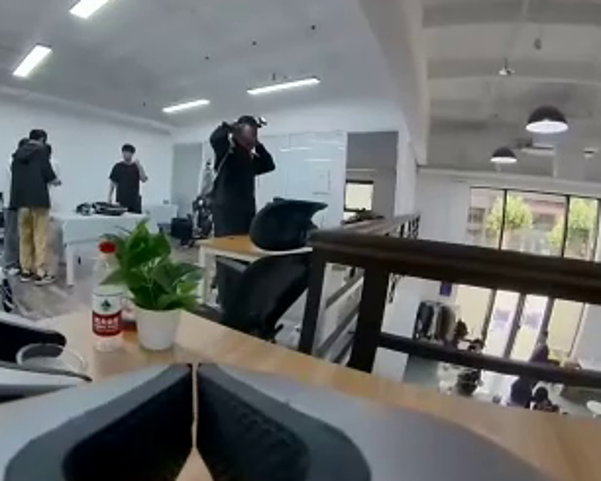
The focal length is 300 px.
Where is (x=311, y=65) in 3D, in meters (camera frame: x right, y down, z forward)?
(0.379, -3.318, 5.415)

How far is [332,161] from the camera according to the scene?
5708 mm

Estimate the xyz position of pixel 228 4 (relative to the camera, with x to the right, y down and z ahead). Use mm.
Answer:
(-744, -3232, 3369)

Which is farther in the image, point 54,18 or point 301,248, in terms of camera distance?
point 54,18

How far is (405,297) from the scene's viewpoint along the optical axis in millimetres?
3806

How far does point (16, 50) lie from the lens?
9.933 ft

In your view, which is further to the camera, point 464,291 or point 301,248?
point 464,291

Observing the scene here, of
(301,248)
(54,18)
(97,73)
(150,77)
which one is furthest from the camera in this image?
(150,77)

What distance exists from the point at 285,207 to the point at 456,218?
24.307 ft

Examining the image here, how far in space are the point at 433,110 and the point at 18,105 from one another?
8.54m

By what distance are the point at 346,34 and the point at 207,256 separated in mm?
4272

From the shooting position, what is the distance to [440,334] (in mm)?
8507

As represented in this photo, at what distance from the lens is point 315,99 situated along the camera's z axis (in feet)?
18.34

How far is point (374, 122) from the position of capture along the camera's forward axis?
17.560 feet

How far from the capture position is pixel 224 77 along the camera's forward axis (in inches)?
230.54

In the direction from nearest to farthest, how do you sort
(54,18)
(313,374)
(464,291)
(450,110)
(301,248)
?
(313,374), (301,248), (54,18), (450,110), (464,291)

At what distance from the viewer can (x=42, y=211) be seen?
91.30 inches

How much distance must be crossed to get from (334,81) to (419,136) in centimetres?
190.0

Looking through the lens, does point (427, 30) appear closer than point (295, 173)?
Yes

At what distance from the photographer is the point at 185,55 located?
4715 mm

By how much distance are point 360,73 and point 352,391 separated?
578.6 cm

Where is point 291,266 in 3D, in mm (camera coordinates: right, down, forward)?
(-26, 79, 953)

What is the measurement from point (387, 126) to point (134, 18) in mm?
4528
